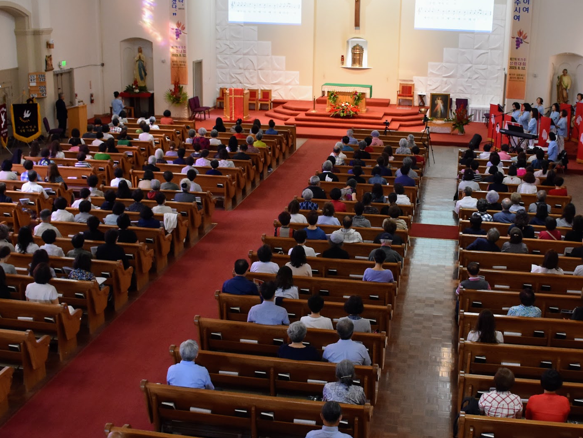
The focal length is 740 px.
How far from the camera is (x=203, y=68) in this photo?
22.8 metres

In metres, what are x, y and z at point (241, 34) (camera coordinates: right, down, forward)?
(-1.53, -5.66, 22.98)

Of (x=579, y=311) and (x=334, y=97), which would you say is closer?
(x=579, y=311)

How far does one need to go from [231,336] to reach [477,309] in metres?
2.71

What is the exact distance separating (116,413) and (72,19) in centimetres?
1676

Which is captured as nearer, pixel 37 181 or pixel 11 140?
pixel 37 181

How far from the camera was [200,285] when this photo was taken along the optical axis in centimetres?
995

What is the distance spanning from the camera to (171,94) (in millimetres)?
21682

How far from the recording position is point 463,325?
729cm

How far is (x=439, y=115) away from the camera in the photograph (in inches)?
863

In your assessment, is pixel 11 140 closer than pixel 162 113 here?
Yes

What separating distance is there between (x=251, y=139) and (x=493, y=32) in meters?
9.87

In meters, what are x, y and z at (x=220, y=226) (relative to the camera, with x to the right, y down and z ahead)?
(-1.16, 0.13, 12.38)

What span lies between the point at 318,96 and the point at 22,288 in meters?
16.0

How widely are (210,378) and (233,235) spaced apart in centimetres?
565

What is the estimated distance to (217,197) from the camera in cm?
1343

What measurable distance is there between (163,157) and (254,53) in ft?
32.1

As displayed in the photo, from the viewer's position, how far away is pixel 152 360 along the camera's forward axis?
7903mm

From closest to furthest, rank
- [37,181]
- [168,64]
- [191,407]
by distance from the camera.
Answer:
[191,407], [37,181], [168,64]

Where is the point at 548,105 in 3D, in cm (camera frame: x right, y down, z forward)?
(750, -331, 2125)

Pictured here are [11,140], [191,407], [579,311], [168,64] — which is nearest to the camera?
[191,407]

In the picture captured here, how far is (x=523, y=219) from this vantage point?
33.1ft

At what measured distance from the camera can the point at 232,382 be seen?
6554 mm
